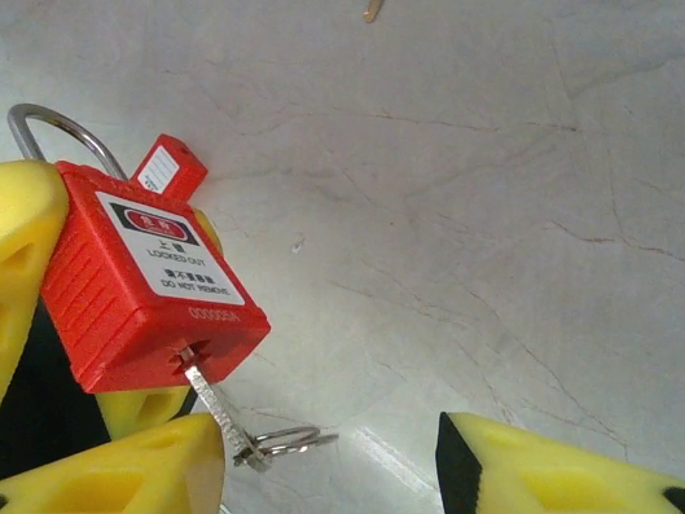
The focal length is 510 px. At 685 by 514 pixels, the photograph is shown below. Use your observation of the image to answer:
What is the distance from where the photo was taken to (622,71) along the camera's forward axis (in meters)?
0.236

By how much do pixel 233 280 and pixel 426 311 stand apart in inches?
6.48

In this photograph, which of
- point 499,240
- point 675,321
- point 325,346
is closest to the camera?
point 675,321

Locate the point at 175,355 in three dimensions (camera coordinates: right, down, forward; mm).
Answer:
(-33, 19, 99)

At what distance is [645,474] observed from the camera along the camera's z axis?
2.73 inches

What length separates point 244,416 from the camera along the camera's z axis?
31.1 cm

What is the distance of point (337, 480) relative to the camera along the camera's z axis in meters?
0.279

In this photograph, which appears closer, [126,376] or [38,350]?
[126,376]

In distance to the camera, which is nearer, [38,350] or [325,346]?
[38,350]

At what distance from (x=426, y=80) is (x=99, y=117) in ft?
0.900

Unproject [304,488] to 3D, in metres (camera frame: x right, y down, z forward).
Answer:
(-0.021, 0.131, 0.287)

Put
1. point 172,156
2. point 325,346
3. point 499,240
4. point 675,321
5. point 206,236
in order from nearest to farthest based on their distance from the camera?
point 206,236
point 675,321
point 499,240
point 325,346
point 172,156

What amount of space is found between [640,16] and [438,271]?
150 millimetres

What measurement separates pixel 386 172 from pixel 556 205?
3.52 inches

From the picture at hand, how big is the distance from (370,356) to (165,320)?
0.655ft

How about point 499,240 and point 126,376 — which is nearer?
point 126,376

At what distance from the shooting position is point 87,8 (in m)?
0.425

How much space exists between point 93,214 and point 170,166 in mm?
251

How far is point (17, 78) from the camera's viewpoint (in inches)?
18.27

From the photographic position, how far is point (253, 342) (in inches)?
4.56

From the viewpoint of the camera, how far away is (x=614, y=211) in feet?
0.762

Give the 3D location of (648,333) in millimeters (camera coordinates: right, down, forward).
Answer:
(131, 33, 222)

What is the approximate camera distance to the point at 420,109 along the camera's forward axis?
0.279 metres
